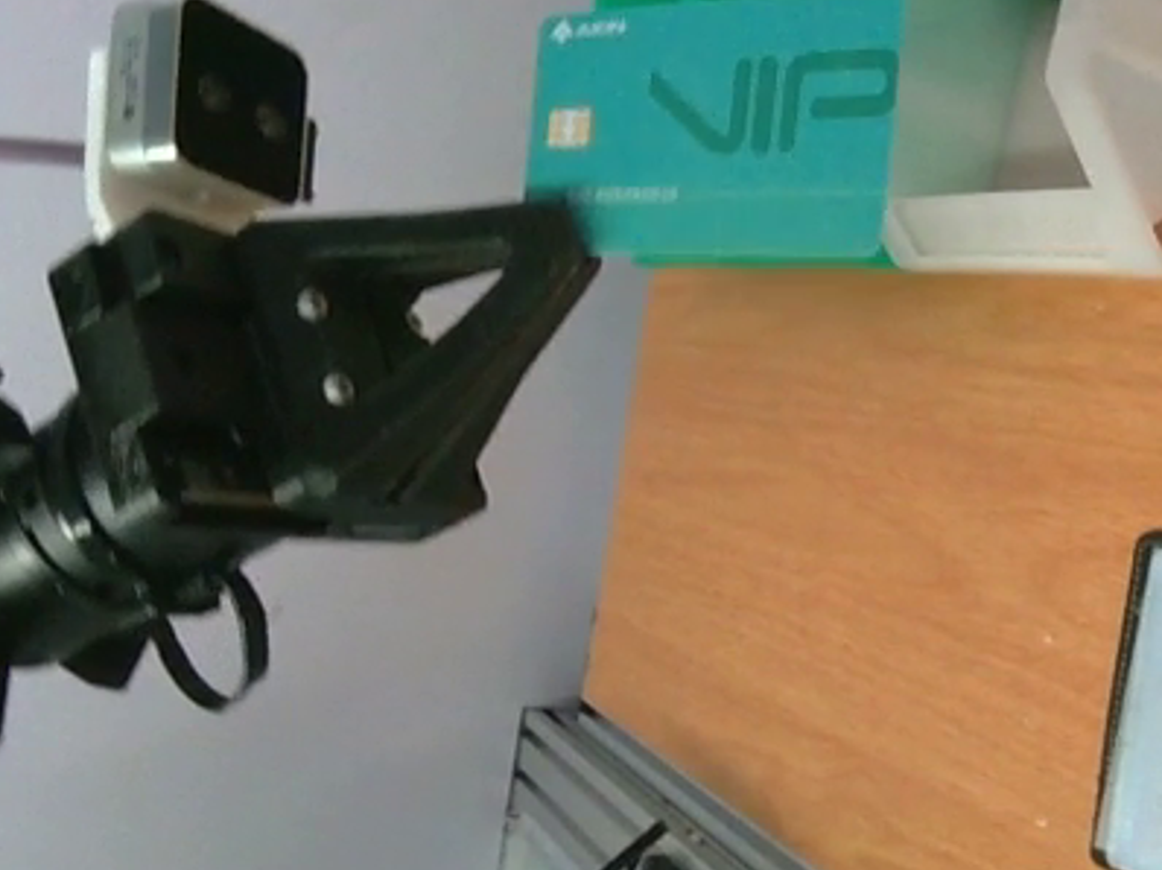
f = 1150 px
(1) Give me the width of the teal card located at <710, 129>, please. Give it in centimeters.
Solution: I'd estimate 5.4 centimeters.
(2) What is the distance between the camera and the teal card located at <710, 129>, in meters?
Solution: About 0.240 meters from the camera.
